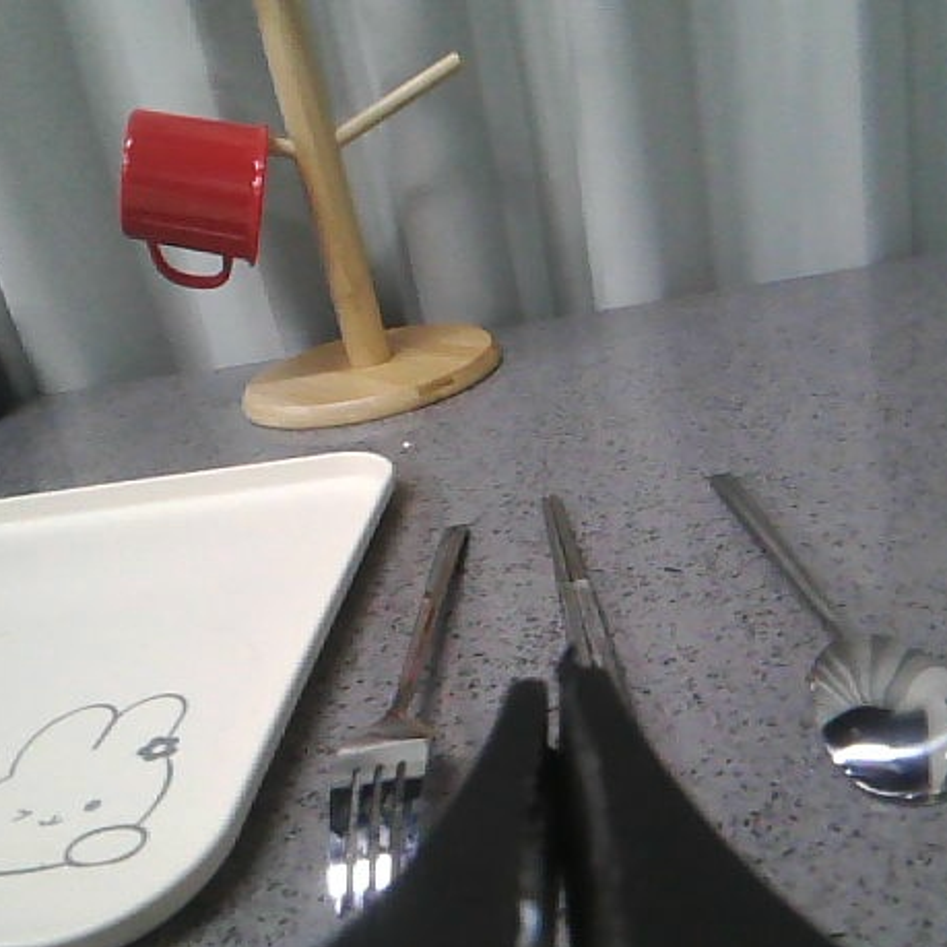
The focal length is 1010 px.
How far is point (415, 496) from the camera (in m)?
0.429
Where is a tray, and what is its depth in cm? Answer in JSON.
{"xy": [106, 644], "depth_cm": 35.1}
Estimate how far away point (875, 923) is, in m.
0.198
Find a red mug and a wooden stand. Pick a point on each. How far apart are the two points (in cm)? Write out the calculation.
Red mug: at (192, 170), depth ≈ 49.8 cm
Wooden stand: at (376, 372), depth ≈ 56.6 cm
Offset across the image ≈ 12.0 cm
Depth offset = 56.6 − 49.8 = 6.8 cm
Straight-line distance = √(offset across the image² + depth offset²) = √(12.0² + 6.8²) = 13.8 cm
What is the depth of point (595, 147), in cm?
61.5
